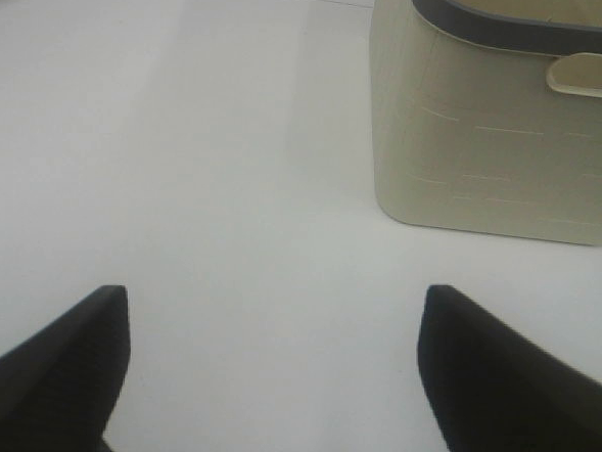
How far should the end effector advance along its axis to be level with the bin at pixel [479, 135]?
about 231 mm
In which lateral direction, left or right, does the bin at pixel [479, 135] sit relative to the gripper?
right
